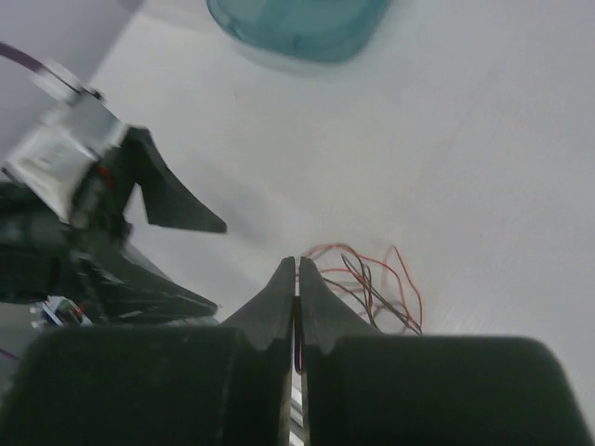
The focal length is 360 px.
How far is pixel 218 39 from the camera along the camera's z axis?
0.573m

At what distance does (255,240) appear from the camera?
1.554 ft

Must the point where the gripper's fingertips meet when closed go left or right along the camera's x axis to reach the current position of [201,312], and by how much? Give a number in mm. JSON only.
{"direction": "left", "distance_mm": 76}

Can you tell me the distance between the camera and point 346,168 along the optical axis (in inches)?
18.00

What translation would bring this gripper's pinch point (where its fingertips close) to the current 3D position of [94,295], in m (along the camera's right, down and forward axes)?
(-0.139, 0.029, 0.098)

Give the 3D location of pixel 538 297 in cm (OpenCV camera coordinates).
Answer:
(24.2, 7.0, 36.2)

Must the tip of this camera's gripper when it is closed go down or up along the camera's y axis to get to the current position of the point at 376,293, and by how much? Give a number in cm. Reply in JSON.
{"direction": "down", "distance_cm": 5.7}

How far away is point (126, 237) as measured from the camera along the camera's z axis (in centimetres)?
32.7

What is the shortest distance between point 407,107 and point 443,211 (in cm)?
14.1

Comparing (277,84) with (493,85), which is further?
(277,84)

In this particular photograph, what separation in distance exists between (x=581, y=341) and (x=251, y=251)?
364 millimetres

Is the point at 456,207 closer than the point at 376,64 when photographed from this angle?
Yes

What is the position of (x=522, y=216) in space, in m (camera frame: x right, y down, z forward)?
(0.238, -0.012, 0.383)

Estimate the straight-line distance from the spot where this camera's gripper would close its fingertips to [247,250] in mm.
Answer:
331

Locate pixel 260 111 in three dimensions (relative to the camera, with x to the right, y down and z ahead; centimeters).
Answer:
(-5.4, -16.5, 51.6)

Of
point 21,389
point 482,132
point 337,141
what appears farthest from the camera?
point 337,141

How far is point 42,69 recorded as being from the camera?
0.682ft

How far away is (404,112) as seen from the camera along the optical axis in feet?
1.477

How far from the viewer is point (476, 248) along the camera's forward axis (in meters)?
0.390

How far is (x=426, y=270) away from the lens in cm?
40.1

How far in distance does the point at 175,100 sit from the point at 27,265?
0.393m

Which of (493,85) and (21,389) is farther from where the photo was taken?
(493,85)

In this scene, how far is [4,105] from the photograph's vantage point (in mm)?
614

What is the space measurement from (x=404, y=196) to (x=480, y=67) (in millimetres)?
183

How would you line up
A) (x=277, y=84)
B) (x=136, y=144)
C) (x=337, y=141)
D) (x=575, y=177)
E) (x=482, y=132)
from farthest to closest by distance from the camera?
(x=277, y=84) > (x=337, y=141) > (x=482, y=132) > (x=575, y=177) > (x=136, y=144)

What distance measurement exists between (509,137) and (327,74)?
24.3cm

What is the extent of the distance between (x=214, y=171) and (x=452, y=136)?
0.317 meters
